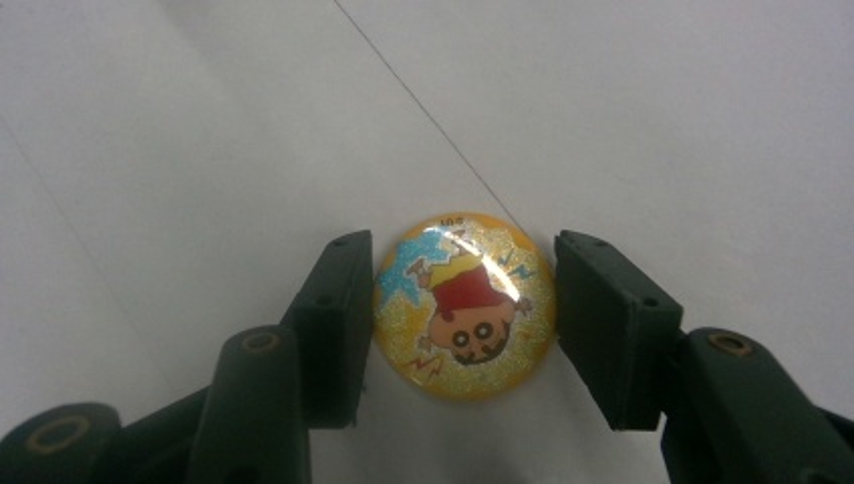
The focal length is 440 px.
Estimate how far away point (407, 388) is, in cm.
10.6
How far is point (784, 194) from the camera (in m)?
0.113
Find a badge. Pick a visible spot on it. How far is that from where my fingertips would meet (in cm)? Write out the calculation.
Where the fingertips would meet: pixel (460, 267), depth ≈ 11.2 cm
Badge: pixel (464, 291), depth ≈ 8.6 cm
Forward = object depth − fingertip depth = 8.6 − 11.2 = -2.6 cm
Right of the fingertips ≈ -0.1 cm
Down from the fingertips ≈ 0.3 cm
Total distance = √(forward² + right² + down²) = √((-2.6)² + (-0.1)² + 0.3²) = 2.6 cm
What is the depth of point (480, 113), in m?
0.116
